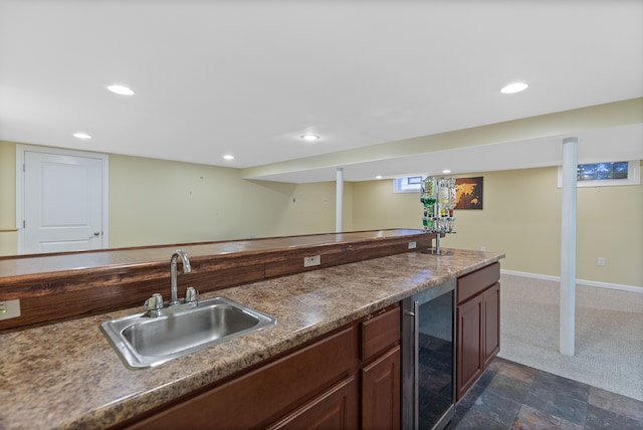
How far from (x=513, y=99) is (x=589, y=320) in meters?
2.85

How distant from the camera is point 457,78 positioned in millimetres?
1987

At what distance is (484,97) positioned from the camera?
7.53 feet

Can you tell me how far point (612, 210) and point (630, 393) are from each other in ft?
12.3

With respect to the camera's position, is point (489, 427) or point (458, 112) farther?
point (458, 112)

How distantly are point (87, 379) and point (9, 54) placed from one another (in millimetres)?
2122

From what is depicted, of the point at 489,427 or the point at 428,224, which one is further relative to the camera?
the point at 428,224

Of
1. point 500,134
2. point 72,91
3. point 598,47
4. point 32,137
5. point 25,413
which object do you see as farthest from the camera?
point 32,137

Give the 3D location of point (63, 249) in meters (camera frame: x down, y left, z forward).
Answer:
(0.52, 3.83, 4.28)

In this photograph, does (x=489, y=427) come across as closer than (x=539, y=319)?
Yes

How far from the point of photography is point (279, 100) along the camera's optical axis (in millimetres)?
2428

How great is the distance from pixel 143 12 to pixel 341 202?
3883 mm

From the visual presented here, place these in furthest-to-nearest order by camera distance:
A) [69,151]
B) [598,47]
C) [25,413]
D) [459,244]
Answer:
[459,244], [69,151], [598,47], [25,413]

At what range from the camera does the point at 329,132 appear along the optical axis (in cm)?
334

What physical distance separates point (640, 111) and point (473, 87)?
4.60 ft

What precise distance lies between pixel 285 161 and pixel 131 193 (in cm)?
264

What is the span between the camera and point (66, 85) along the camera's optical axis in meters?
2.11

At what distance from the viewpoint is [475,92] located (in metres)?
2.21

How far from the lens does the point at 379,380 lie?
121 centimetres

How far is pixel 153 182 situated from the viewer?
5039mm

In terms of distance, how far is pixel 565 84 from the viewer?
2049mm

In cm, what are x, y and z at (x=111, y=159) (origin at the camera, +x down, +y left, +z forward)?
(-89, 336, 459)

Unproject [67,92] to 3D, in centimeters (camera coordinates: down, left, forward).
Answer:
(-95, 197, 223)
